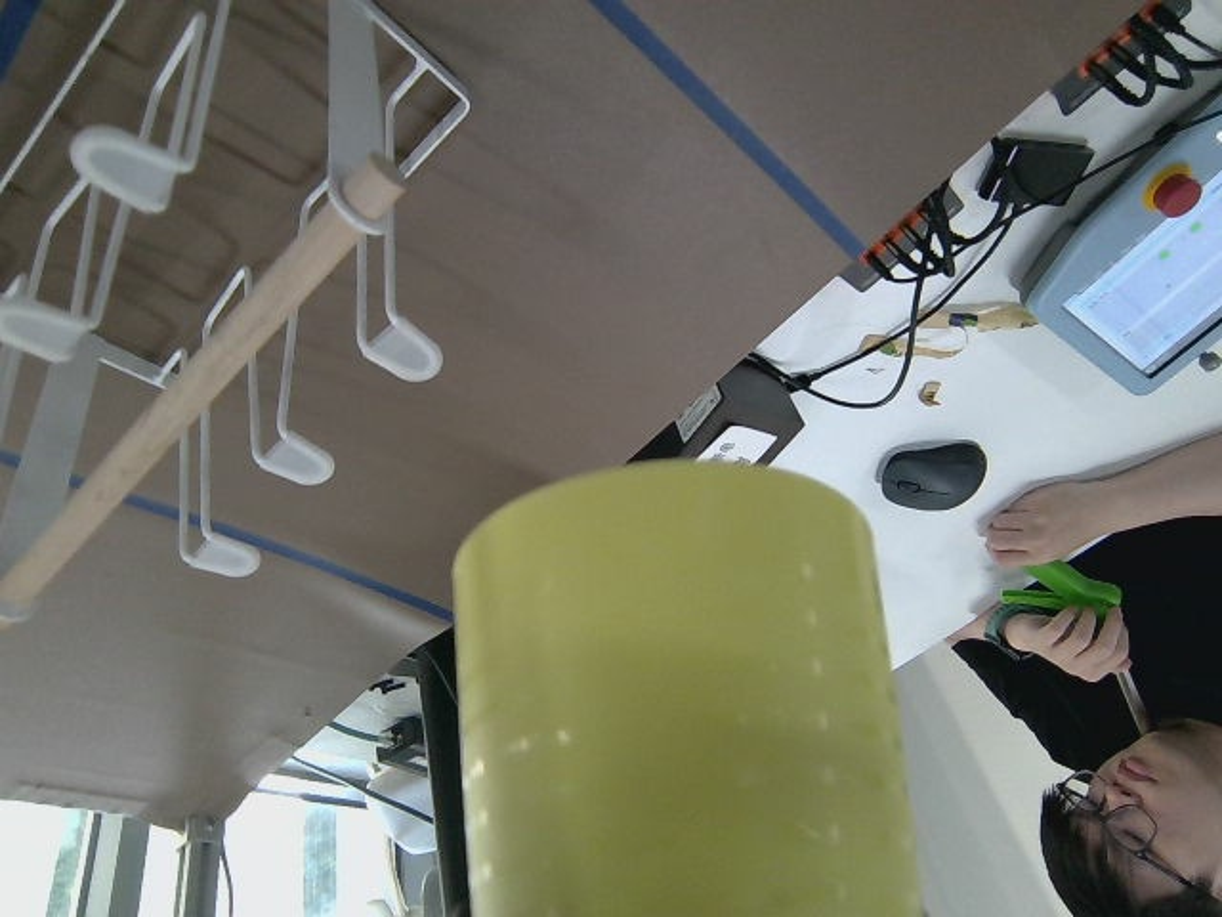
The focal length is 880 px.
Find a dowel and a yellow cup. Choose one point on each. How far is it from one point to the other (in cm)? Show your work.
Dowel: at (316, 253), depth ≈ 25.4 cm
Yellow cup: at (680, 717), depth ≈ 11.4 cm
Difference across the image ≈ 13.2 cm
Depth difference = 25.4 − 11.4 = 14.0 cm
Distance = √(difference across the image² + depth difference²) = √(13.2² + 14.0²) = 19.2 cm
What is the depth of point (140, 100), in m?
0.377
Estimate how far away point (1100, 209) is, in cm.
64.4
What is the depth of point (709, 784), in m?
0.112
